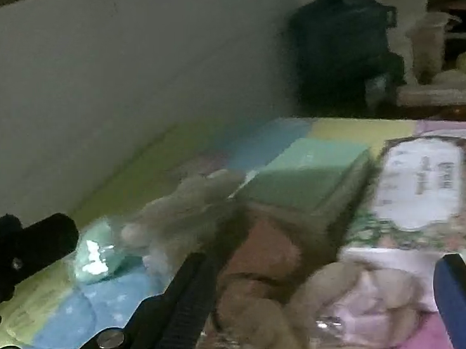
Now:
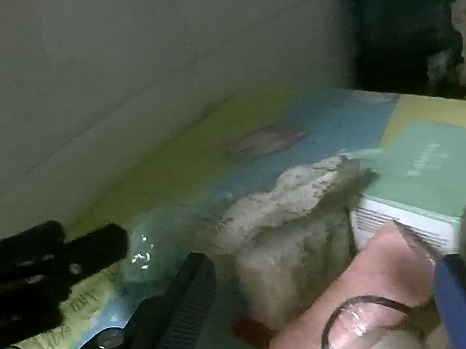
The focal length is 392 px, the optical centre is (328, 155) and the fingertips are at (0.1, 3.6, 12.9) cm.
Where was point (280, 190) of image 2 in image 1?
[177, 195]
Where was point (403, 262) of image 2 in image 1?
[271, 247]
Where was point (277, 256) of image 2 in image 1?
[178, 245]
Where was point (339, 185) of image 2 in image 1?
[224, 190]
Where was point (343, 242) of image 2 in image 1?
[234, 234]
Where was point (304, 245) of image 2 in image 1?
[199, 237]
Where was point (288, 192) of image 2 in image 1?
[182, 196]
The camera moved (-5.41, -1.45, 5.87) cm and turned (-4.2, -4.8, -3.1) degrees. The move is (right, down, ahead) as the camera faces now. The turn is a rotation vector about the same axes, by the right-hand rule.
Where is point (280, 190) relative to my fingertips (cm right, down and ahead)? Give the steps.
In image 1: (177, 195)
Lens distortion: too large to triangulate
Depth ≈ 18.6 cm
Right of the camera = (x - centre x) · depth / focal length = (280 - 328) · 18.6 / 392 = -2.3 cm
Down from the camera = (y - centre y) · depth / focal length = (190 - 155) · 18.6 / 392 = 1.7 cm
From the fingertips = (right, down, depth) - fingertips = (-2.3, 1.7, 18.6) - (0.1, 3.6, 12.9) = (-2.4, -1.9, 5.7) cm
Between the fingers? no
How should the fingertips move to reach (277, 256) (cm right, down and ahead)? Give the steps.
In image 1: (178, 245)
Lens distortion: too large to triangulate
Depth ≈ 18.5 cm
Right of the camera ≈ -2.5 cm
Down from the camera ≈ 4.9 cm
From the fingertips = (right, down, depth) - fingertips = (-2.5, 4.9, 18.5) - (0.1, 3.6, 12.9) = (-2.6, 1.3, 5.6) cm
Between the fingers? no
